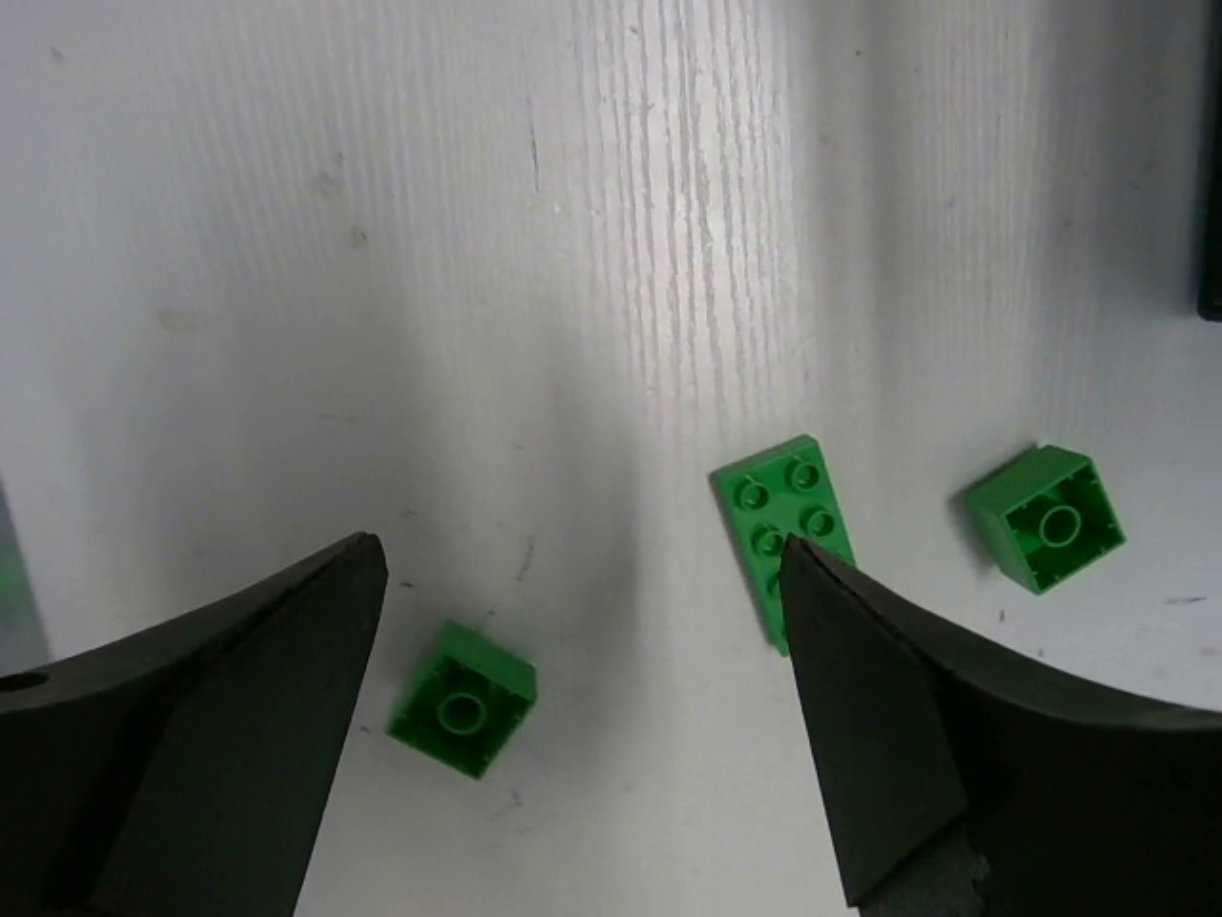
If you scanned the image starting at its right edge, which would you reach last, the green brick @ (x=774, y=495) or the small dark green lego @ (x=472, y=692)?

the small dark green lego

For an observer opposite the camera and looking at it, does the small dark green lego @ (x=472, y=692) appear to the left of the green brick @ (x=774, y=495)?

no

